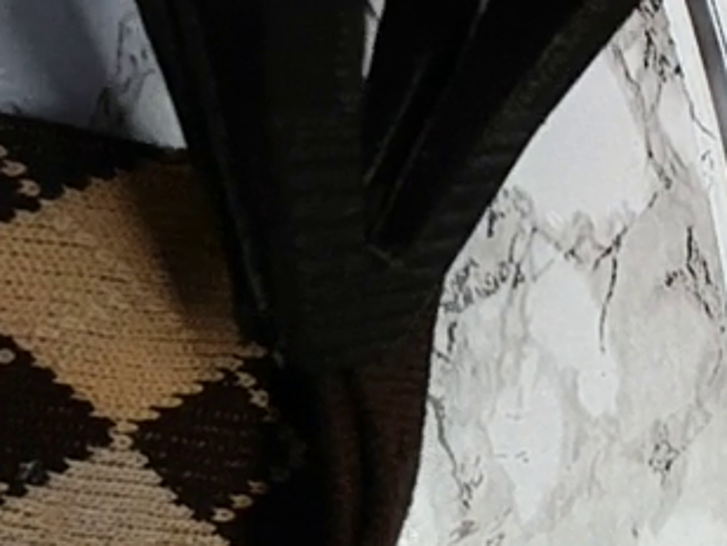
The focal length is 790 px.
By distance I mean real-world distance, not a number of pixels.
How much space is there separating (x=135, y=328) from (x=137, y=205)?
1.6cm

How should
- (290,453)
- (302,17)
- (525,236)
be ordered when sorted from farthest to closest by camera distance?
(525,236) > (290,453) > (302,17)

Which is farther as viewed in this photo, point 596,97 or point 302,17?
point 596,97

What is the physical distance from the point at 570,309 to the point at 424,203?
0.053 metres

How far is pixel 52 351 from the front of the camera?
94 mm

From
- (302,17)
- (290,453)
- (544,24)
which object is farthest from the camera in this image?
(290,453)

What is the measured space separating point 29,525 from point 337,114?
0.212 ft

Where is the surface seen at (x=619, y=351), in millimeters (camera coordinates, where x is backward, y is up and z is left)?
(-134, -14, -45)

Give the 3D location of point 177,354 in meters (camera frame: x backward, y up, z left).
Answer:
(-0.100, -0.011, 0.024)

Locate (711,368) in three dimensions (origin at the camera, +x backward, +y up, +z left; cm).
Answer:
(-14.3, -1.9, -6.7)

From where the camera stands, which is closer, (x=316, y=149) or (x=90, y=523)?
(x=316, y=149)

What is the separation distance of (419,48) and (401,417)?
0.047 metres

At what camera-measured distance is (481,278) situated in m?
0.123

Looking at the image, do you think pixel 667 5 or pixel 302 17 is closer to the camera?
pixel 302 17

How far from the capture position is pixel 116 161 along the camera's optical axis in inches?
3.86

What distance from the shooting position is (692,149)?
5.66 inches

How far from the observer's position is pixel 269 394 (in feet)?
0.343

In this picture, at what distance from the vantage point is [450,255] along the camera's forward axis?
0.092 metres

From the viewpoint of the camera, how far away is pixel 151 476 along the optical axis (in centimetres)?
9.8

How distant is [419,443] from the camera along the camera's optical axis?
10.9 cm

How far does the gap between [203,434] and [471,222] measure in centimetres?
4.4

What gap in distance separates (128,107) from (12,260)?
0.027 m

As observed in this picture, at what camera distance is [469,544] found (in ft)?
0.396
